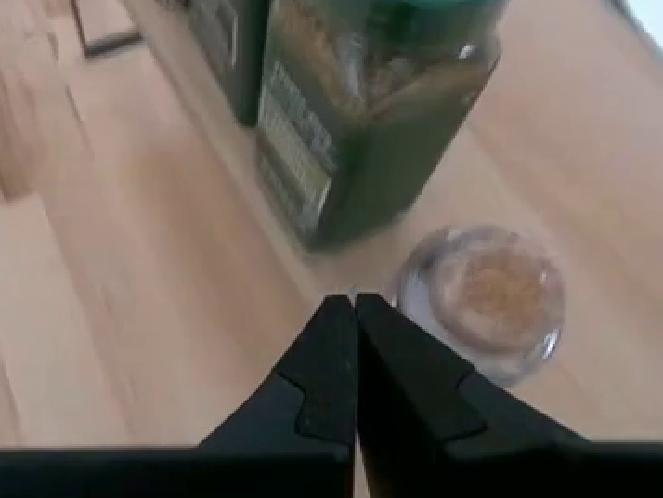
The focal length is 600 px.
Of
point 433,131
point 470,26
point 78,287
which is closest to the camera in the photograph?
point 470,26

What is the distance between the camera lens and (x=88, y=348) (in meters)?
0.319

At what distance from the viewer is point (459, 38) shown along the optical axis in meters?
0.120

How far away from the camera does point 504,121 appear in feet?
0.785

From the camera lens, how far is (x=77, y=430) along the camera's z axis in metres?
0.302

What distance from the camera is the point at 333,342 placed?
0.085m

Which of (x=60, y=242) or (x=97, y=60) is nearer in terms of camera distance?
(x=60, y=242)

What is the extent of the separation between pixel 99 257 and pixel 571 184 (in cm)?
25.0

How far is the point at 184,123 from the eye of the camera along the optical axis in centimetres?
38.9

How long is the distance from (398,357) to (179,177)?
1.032 ft

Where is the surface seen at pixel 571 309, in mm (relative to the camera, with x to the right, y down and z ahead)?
(80, 20, 210)

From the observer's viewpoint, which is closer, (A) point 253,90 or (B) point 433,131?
(B) point 433,131

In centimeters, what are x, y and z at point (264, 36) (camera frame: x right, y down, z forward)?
(-2.0, -6.2, 17.4)

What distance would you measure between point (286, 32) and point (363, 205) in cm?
5.6

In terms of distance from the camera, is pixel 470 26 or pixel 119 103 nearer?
pixel 470 26

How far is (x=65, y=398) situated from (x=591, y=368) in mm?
247

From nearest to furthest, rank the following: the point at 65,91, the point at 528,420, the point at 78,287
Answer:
the point at 528,420
the point at 78,287
the point at 65,91

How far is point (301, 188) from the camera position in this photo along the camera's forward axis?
0.563ft

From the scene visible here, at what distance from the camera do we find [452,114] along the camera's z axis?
0.149m

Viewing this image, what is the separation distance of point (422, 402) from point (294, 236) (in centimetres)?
13.8

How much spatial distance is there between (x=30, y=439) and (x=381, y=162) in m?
0.245

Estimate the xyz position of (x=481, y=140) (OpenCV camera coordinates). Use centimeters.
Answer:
(5.7, -4.2, 23.4)

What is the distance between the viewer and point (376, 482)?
8.8cm
